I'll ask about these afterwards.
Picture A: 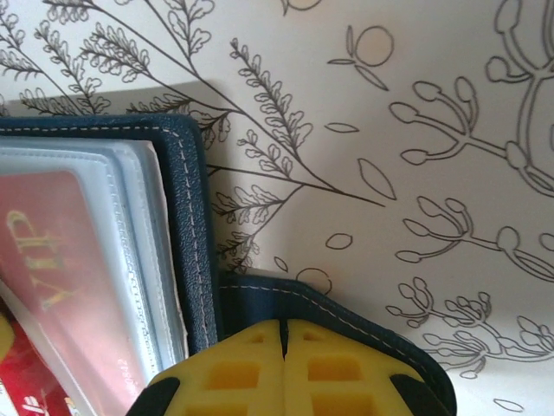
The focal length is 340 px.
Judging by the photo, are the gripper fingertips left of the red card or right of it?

right

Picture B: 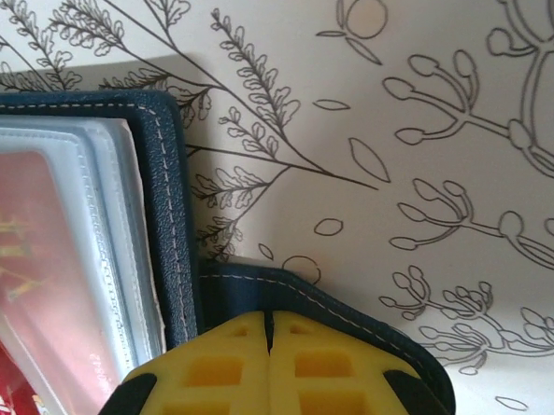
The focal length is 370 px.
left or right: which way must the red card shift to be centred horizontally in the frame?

right

